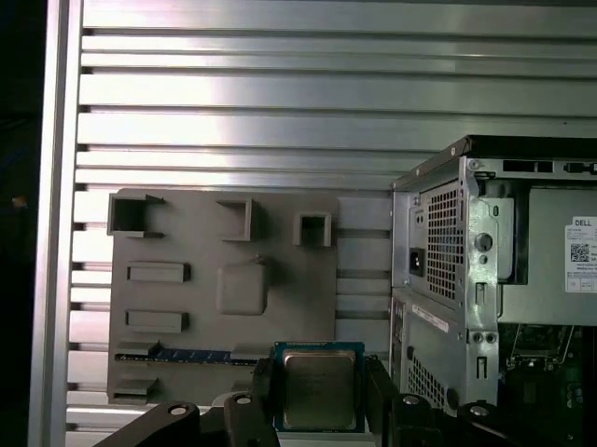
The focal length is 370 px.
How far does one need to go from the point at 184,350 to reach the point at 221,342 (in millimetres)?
36

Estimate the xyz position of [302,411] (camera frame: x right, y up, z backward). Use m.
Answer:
(0.002, -0.074, -0.148)

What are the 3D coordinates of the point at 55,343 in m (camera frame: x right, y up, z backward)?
(-0.243, -0.115, -0.364)

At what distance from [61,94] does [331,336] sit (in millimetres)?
366

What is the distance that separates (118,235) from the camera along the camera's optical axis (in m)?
0.32

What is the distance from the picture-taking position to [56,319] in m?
0.36

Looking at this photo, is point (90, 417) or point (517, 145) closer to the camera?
point (517, 145)

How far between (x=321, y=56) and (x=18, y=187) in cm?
129.1

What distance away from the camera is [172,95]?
0.37 metres

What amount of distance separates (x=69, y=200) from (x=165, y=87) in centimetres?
15.0

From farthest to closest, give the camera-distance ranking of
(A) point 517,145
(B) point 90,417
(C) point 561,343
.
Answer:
(B) point 90,417, (C) point 561,343, (A) point 517,145

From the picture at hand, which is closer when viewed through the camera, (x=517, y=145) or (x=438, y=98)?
(x=517, y=145)

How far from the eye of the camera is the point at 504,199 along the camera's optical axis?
19.2cm

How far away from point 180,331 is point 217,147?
0.594 ft

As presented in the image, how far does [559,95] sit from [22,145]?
4.848ft

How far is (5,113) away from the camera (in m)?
1.16

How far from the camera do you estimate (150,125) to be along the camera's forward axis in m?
0.37

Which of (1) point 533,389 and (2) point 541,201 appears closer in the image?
(2) point 541,201

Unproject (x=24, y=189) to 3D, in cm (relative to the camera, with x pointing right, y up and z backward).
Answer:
(-92.1, 12.9, -122.5)

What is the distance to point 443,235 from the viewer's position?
261 mm

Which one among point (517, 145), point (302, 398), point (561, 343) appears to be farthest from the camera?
point (561, 343)

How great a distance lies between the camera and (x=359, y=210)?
36.4 centimetres

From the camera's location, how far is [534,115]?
14.39 inches
